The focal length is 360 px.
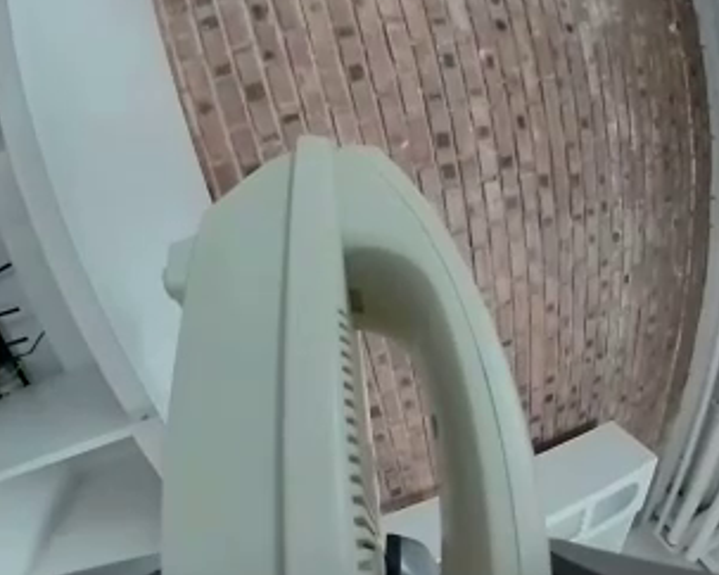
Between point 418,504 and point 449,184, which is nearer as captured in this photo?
point 449,184

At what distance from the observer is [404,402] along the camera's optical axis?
1.065 metres

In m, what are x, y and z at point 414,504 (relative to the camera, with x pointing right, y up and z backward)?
(0.211, -0.806, -1.168)

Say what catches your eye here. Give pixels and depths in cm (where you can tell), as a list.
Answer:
- phone [331, 554]
- table [67, 129]: 25.6 cm

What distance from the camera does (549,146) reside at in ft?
3.141

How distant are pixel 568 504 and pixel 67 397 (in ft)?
4.439

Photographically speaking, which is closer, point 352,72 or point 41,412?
point 41,412

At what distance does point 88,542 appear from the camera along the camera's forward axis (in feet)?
1.702

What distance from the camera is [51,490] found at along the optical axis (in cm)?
61.9

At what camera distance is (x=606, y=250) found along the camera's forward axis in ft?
3.547

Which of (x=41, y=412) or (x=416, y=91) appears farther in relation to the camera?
(x=416, y=91)

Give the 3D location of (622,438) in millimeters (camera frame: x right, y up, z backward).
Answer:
(1020, -527, -1105)

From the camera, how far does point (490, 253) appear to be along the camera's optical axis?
0.995 metres

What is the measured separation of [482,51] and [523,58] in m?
0.123

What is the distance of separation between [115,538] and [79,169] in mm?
706

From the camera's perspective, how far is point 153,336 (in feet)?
1.040

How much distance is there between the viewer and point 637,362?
125.2cm

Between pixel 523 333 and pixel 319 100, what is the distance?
87.7 centimetres
